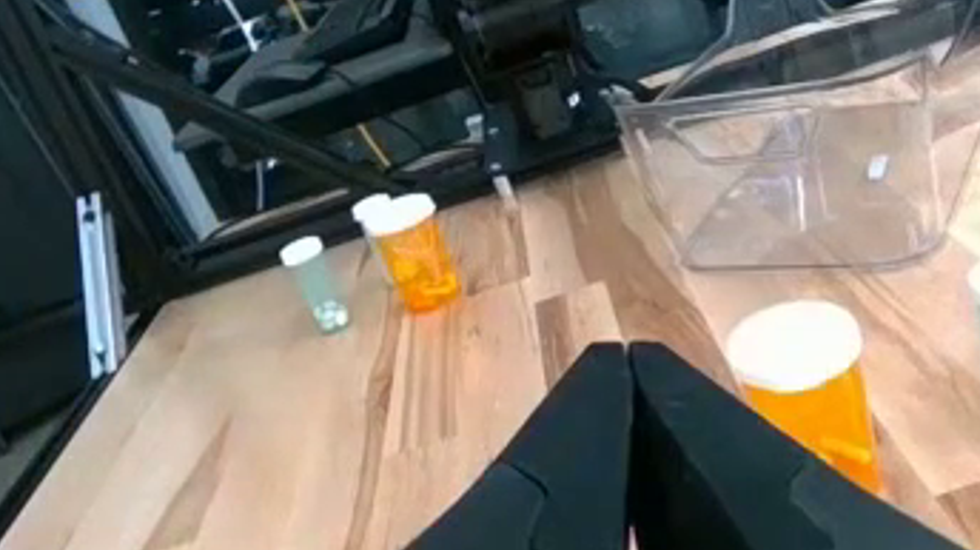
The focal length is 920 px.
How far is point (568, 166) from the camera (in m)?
0.754
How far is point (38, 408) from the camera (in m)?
2.691
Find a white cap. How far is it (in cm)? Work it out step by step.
Location: (793, 346)
Edges: (727, 346), (858, 346)
Size in the image = 858 − 727 = 131 px
Physical size ≈ 4.5 cm
Depth = focal length × physical size / size in the image = 920 × 4.5 / 131 = 31.6 cm
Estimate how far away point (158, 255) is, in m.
0.755
